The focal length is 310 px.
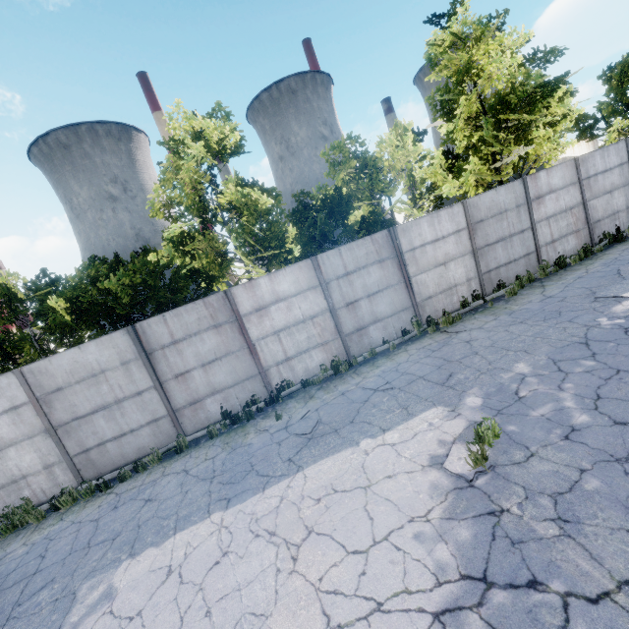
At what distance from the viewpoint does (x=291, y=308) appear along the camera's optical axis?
10.2 metres

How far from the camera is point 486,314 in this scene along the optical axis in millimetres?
10461

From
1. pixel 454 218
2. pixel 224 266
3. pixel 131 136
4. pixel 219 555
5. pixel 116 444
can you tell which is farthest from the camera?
pixel 131 136

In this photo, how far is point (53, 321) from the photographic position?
38.4 ft

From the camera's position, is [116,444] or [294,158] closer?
[116,444]

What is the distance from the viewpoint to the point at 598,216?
13195mm

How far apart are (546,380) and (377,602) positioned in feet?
16.3

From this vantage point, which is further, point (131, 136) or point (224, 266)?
point (131, 136)

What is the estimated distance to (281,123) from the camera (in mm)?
77000

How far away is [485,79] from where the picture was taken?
13.1 metres

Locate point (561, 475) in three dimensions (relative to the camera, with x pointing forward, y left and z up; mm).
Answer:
(4145, -3257, -2118)

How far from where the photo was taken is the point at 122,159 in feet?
221

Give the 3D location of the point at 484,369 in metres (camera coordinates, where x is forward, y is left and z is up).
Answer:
(7.28, -3.93, -1.26)

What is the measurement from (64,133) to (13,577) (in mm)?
81795

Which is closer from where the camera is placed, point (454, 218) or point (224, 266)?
point (454, 218)

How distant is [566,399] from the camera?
17.8 ft

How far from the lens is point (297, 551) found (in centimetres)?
447

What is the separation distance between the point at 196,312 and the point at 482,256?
33.8 feet

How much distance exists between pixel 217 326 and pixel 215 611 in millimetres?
6815

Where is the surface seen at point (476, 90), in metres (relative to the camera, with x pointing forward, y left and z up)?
(13.52, -6.95, 9.61)

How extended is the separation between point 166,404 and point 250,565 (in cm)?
597

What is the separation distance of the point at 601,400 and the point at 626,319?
335cm

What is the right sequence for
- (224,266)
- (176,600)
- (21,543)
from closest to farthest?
(176,600) → (21,543) → (224,266)
